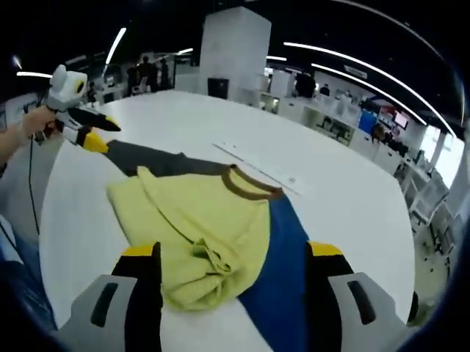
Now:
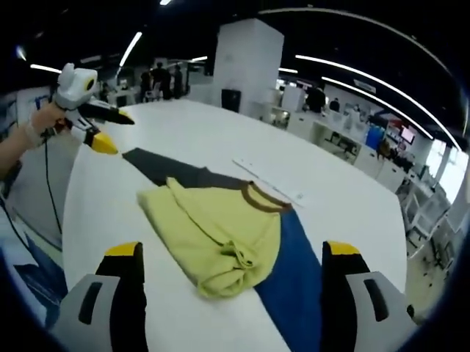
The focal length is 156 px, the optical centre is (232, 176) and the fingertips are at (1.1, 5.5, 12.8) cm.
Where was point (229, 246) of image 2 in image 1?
[199, 246]
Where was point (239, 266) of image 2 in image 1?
[215, 271]
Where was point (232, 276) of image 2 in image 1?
[206, 284]
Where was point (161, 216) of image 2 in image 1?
[127, 210]
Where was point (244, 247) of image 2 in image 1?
[222, 245]
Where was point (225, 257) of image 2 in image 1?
[197, 260]
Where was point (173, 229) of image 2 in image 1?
[138, 225]
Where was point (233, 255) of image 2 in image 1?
[206, 257]
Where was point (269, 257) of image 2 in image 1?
[254, 257]
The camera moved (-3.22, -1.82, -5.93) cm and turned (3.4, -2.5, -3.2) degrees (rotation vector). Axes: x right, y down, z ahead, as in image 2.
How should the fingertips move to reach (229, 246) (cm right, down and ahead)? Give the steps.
In image 1: (199, 246)
Lens distortion: too large to triangulate
Estimated depth ~ 23.3 cm
Right of the camera ~ -0.5 cm
Down from the camera ~ 11.3 cm
Offset = (right, down, depth) - fingertips = (-0.5, 11.3, 23.3) - (1.1, 5.5, 12.8) = (-1.6, 5.8, 10.5) cm
Would closing now pinch that exact spot? no
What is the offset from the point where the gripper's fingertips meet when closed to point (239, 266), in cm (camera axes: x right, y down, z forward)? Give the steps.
In image 1: (215, 271)
Lens distortion: too large to triangulate
Estimated depth ~ 21.7 cm
Right of the camera ~ 1.2 cm
Down from the camera ~ 14.2 cm
Offset = (right, down, depth) - fingertips = (1.2, 14.2, 21.7) - (1.1, 5.5, 12.8) = (0.1, 8.7, 8.9) cm
Would closing now pinch that exact spot? no
